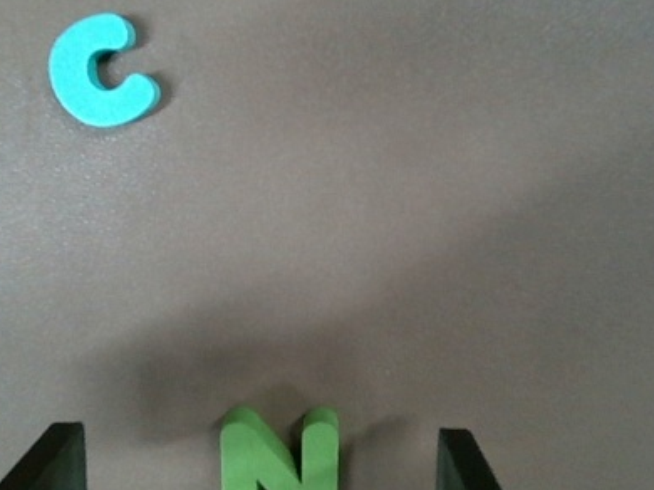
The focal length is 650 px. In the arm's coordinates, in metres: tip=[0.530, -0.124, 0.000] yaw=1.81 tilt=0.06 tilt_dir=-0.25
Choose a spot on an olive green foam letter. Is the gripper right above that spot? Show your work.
Olive green foam letter: at (257, 460)
Going straight down, the gripper lands at: (261, 463)
Gap right in the picture ≈ 0.000 m
Gap up in the picture ≈ 0.003 m
Picture right, in the arm's axes = (cos(yaw), sin(yaw)) = (cos(1.81), sin(1.81)) = (-0.237, 0.972)
Picture up, in the arm's axes = (-sin(yaw), cos(yaw)) = (-0.972, -0.237)
Move = gap right × picture right + gap up × picture up = 0.000 × (-0.237, 0.972) + 0.003 × (-0.972, -0.237) = (-0.003, -0.001) m
Goal = tip + move = (0.530, -0.124) + (-0.003, -0.001) = (0.527, -0.125) m
Distance to move = √((-0.003)² + (-0.001)²) = 0.003 m
Lined up (within 0.02 m)? 0.003 < 0.02, so yes
